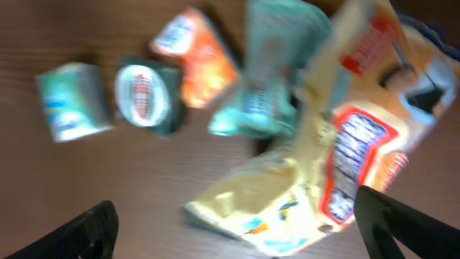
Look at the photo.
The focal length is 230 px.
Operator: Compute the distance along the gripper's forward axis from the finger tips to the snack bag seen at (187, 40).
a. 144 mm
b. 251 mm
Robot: a
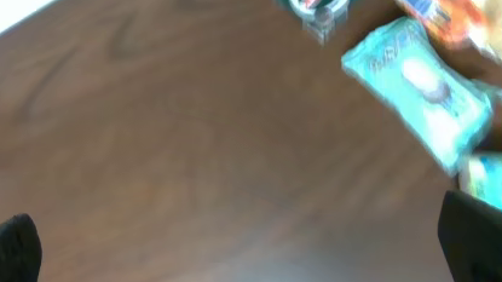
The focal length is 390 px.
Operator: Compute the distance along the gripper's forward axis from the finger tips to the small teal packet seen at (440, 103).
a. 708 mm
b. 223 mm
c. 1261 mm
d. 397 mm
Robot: b
